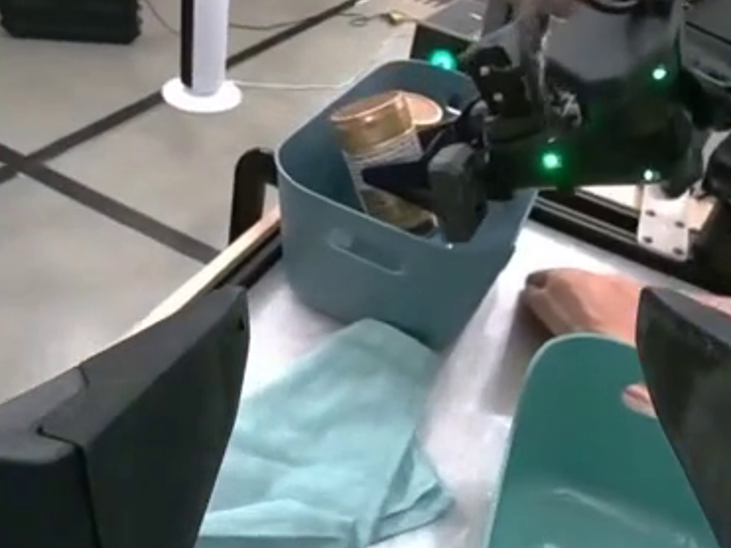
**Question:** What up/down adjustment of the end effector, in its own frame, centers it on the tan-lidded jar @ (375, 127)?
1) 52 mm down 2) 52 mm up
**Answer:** 1

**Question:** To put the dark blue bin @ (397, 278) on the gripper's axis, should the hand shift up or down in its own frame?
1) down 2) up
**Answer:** 1

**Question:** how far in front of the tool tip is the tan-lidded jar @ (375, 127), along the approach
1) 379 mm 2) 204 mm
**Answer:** 1

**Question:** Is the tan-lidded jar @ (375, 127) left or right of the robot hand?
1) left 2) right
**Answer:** 1

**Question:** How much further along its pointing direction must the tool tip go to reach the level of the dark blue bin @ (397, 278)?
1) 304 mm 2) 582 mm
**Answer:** 1

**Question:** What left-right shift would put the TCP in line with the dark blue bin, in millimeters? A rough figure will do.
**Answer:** 7 mm left

